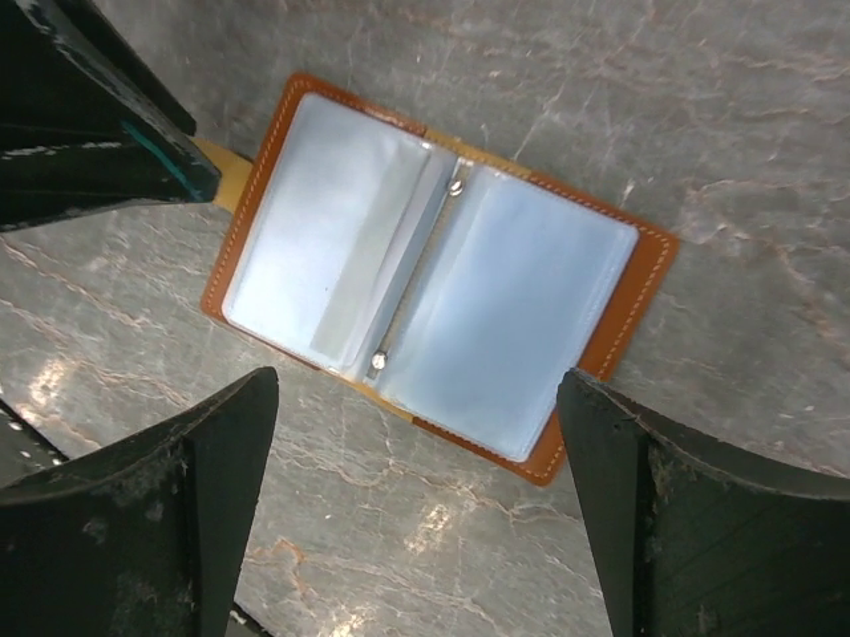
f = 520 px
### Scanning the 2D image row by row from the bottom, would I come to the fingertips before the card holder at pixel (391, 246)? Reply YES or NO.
YES

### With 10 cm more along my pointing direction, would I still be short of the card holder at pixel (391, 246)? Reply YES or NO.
NO

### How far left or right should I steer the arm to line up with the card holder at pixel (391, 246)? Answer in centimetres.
left 0.9 cm

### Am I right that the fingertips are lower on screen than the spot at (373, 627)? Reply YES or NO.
NO

